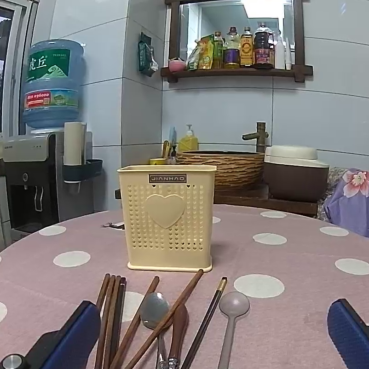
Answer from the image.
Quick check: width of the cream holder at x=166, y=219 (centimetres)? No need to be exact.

Around 13 centimetres.

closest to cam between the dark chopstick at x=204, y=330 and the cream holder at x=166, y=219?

The dark chopstick.

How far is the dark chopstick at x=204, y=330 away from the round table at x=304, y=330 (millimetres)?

Around 113 millimetres.

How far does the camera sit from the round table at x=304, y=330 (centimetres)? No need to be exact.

Around 29 centimetres.

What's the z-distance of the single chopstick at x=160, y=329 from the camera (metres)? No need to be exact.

Around 0.28 metres.

